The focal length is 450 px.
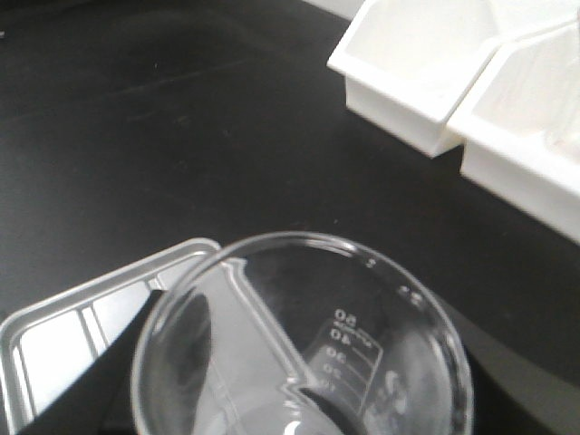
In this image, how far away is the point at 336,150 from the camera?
440mm

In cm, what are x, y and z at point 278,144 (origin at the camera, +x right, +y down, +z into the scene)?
(-1.1, -5.8, 44.9)

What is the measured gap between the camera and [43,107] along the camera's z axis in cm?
50.9

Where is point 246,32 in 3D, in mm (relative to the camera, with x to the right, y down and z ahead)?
(-65, -261, 687)

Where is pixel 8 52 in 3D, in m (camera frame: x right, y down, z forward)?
(-0.389, -0.209, 0.625)

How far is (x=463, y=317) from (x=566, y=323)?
2.56 inches

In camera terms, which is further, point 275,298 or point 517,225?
point 517,225

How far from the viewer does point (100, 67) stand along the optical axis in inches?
23.18

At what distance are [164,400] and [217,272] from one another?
0.027 metres

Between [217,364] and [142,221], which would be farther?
[142,221]

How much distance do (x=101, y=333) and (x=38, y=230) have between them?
12.1 centimetres

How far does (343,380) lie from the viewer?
0.363 feet

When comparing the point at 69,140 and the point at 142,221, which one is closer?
the point at 142,221

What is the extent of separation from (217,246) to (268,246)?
0.234 meters

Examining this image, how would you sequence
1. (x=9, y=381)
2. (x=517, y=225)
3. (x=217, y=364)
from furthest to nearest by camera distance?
(x=517, y=225)
(x=9, y=381)
(x=217, y=364)

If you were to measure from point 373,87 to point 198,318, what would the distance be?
362mm

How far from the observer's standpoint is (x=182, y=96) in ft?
1.737

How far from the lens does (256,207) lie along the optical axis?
0.376m

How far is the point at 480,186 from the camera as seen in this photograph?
1.303ft

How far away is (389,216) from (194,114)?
25.2 cm

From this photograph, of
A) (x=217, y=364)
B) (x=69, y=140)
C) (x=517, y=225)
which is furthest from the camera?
(x=69, y=140)

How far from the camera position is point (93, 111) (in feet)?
1.647

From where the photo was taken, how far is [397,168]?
41.8cm
